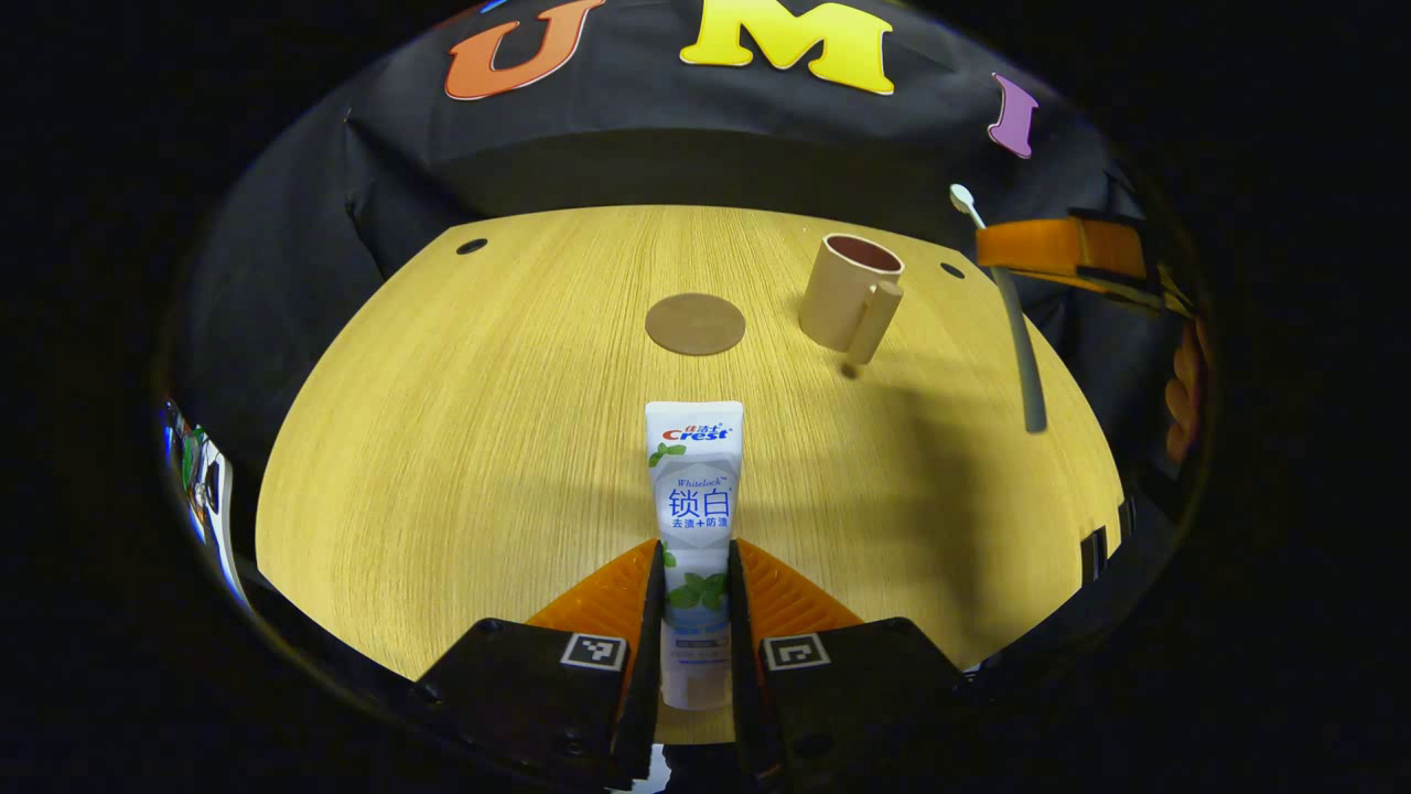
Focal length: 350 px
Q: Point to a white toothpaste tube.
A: column 695, row 485
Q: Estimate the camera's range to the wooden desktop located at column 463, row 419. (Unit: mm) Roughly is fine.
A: About 230 millimeters
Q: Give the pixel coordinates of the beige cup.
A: column 843, row 292
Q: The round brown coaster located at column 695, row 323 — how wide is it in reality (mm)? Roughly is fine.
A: About 92 millimeters
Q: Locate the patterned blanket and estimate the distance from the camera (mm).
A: Can't see any patterned blanket
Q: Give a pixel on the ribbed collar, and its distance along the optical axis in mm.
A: Can't see any ribbed collar
